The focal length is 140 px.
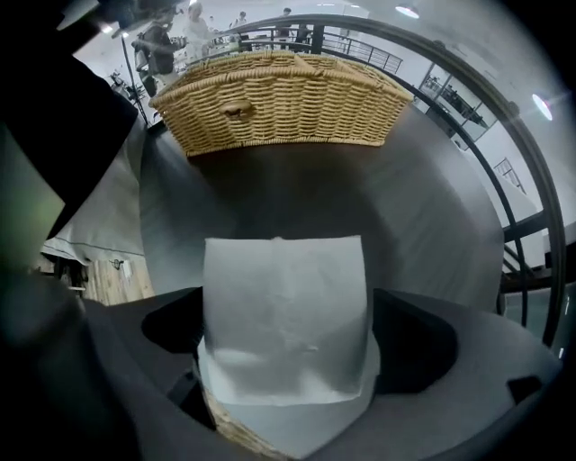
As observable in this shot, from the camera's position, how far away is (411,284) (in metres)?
0.243

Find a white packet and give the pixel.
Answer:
[283, 307]

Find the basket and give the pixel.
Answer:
(280,100)
